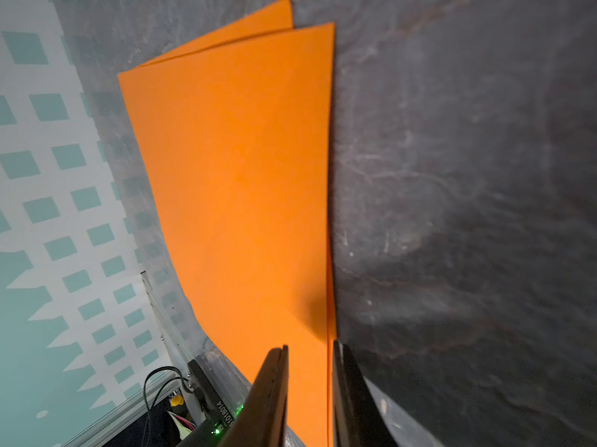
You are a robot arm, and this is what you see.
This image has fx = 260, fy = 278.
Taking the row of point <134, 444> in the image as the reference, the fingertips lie above it.
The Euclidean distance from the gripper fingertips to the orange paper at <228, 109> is 9.6 cm.
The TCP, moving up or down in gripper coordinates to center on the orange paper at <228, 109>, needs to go 8.0 cm up.
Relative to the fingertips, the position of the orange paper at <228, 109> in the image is higher.
